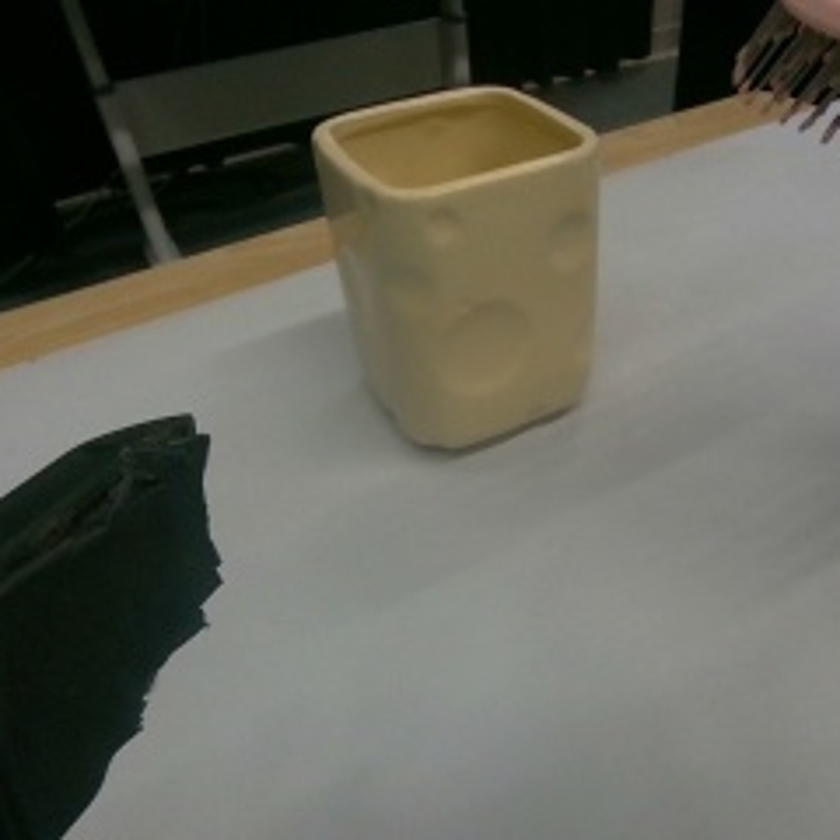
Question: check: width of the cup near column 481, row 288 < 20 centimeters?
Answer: yes

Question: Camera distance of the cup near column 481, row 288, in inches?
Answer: about 9.9 inches

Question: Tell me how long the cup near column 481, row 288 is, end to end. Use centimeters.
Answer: about 13.2 centimeters

